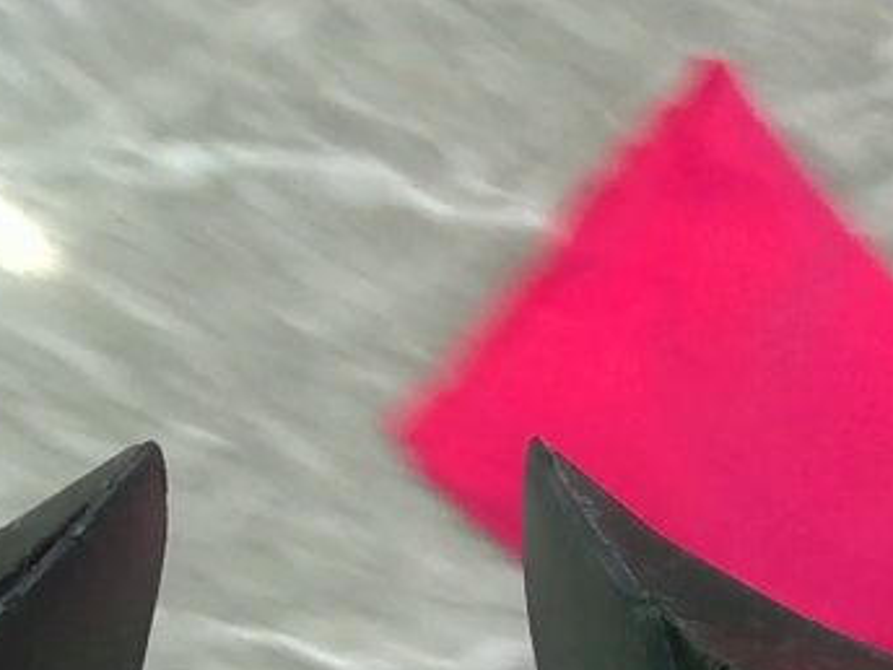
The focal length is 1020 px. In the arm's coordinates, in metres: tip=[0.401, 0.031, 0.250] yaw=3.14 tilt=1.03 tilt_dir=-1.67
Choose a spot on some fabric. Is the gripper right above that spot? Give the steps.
Fabric: at (709, 344)
Spot straight below the gripper: (265, 487)
Gap right in the image ≈ 0.166 m
Gap up in the image ≈ 0.054 m
Image right, in the arm's axes = (cos(yaw), sin(yaw)) = (cos(3.14), sin(3.14)) = (-1.000, 0.002)
Image up, in the arm's axes = (-sin(yaw), cos(yaw)) = (-0.002, -1.000)
Move = gap right × image right + gap up × image up = 0.166 × (-1.000, 0.002) + 0.054 × (-0.002, -1.000) = (-0.166, -0.054) m
New position = tip + move = (0.401, 0.031) + (-0.166, -0.054) = (0.235, -0.023) m
Length of the move = √((-0.166)² + (-0.054)²) = 0.175 m
Lined up (within 0.02 m)? 0.175 ≥ 0.02, so no
